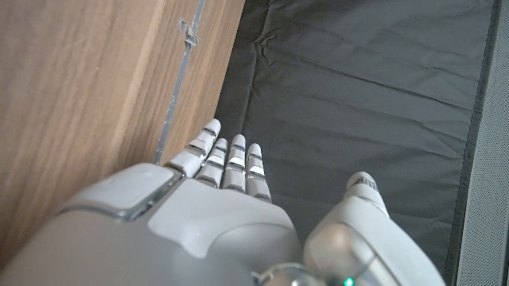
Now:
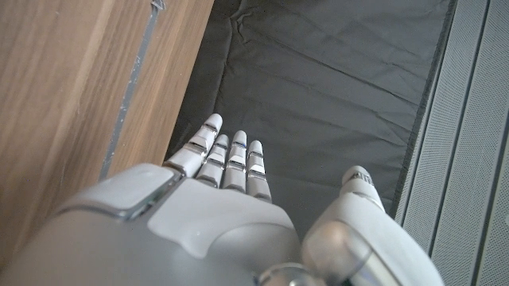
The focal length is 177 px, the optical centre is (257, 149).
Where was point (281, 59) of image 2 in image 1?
[308, 77]
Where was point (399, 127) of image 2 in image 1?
[451, 137]
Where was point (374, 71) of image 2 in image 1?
[412, 78]
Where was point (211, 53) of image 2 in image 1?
[236, 79]
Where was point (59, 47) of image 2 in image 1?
[99, 103]
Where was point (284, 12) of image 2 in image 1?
[308, 30]
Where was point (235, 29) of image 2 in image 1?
[259, 53]
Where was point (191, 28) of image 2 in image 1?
[218, 58]
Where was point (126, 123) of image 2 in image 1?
[161, 164]
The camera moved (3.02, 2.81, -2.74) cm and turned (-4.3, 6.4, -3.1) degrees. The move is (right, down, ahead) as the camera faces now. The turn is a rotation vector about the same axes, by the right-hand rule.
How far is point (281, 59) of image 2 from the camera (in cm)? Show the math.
Same point in image 1: (308, 77)
Lens distortion: small, but non-square pixels can throw off triangulation
Estimated depth ~ 56.4 cm
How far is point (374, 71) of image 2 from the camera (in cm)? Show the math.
Same point in image 1: (412, 78)
Lens distortion: small, but non-square pixels can throw off triangulation
Estimated depth ~ 64.7 cm
